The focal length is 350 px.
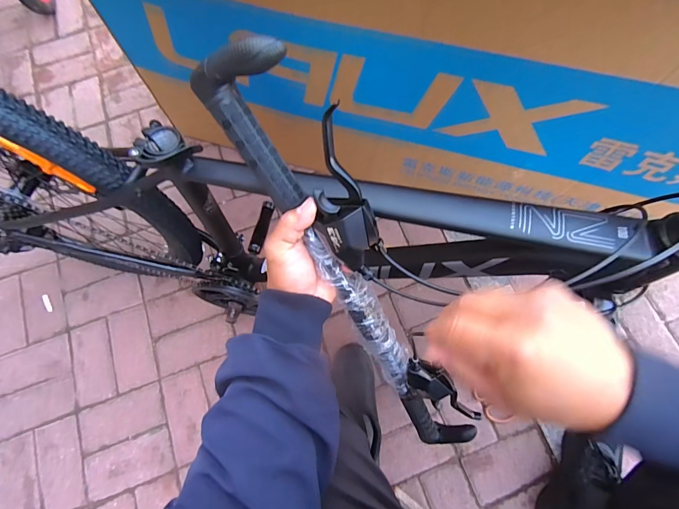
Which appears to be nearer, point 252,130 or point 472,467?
point 252,130

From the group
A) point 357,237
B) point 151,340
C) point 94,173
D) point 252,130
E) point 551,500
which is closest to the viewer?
point 252,130

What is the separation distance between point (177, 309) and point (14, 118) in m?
0.595

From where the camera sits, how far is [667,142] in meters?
0.569

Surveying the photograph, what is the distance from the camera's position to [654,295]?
2.848 ft

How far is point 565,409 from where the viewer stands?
0.221 meters

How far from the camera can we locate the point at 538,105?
572mm

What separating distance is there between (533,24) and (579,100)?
0.519 ft

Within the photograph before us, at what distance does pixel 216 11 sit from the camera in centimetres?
59.8

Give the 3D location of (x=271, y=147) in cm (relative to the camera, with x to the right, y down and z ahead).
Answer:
(-6.3, -9.8, 32.5)

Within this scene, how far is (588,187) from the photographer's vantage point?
72.6cm

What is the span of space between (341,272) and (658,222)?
31.0 cm

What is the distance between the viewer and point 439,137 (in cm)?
70.0

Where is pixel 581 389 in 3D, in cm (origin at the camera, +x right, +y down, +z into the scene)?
(15.0, 8.4, 21.8)

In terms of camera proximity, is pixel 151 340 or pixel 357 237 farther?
pixel 151 340

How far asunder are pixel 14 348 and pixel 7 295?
0.137 metres

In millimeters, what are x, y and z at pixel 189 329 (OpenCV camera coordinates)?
(-376, 187, 881)

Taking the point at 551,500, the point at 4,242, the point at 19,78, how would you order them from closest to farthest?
the point at 4,242
the point at 551,500
the point at 19,78

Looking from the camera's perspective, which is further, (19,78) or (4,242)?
(19,78)

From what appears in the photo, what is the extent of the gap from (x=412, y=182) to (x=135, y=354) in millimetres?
795

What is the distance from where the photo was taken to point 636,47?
1.479 ft

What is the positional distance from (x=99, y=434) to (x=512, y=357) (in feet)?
3.140

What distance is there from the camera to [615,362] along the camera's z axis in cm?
22.8
